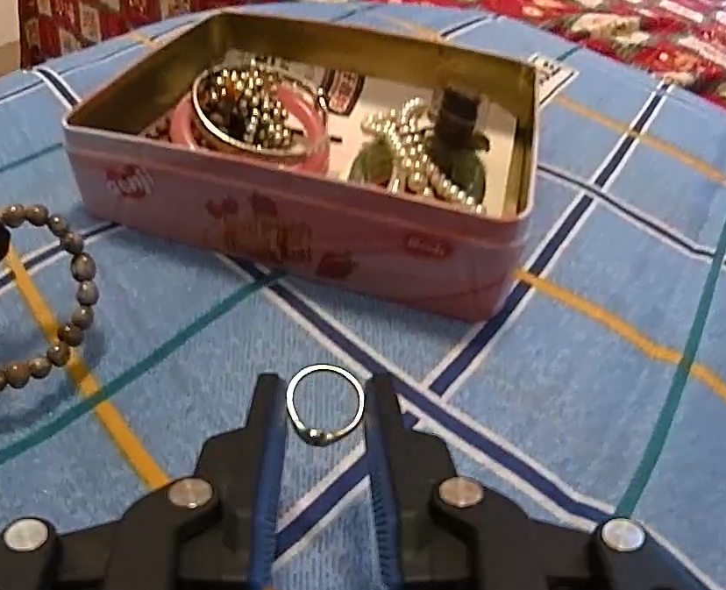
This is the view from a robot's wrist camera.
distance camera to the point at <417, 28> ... 36.7 cm
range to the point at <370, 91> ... 30.2 cm
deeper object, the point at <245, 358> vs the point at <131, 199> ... the point at <131, 199>
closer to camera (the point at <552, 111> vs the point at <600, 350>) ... the point at <600, 350>
